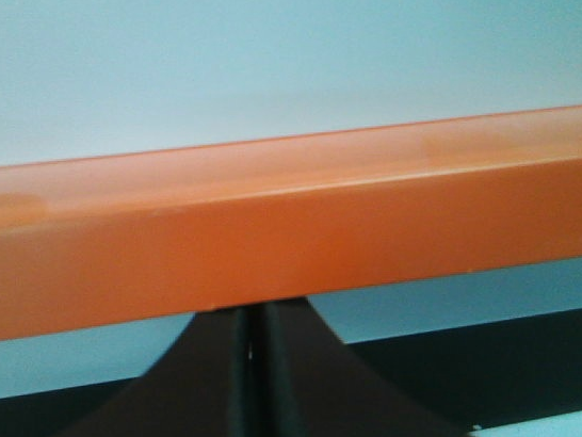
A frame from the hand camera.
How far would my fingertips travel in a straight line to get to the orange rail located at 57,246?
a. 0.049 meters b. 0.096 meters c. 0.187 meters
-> a
